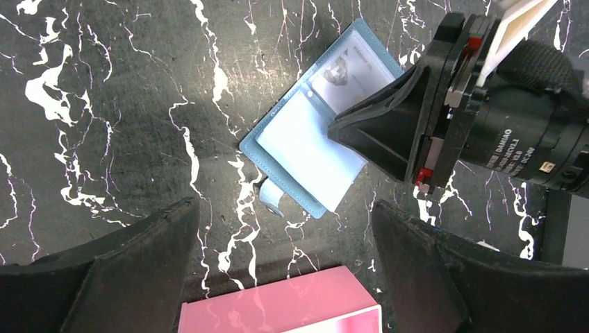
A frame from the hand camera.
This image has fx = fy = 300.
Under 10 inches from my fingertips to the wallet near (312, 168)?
yes
